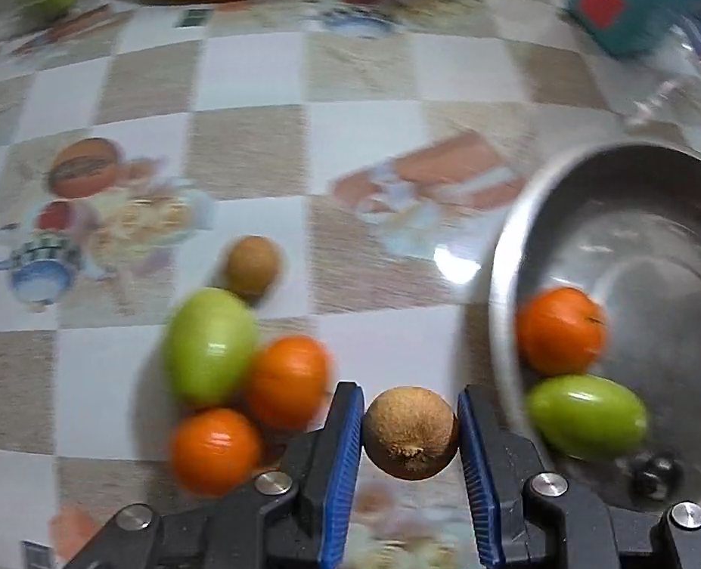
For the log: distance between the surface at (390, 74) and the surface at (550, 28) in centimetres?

Looks like 14.7 centimetres.

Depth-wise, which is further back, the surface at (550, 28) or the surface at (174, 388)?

The surface at (550, 28) sits farther back.

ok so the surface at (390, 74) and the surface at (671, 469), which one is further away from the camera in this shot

Farther: the surface at (390, 74)

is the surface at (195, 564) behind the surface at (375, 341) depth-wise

no

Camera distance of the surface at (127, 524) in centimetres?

Depth: 6.5 centimetres.

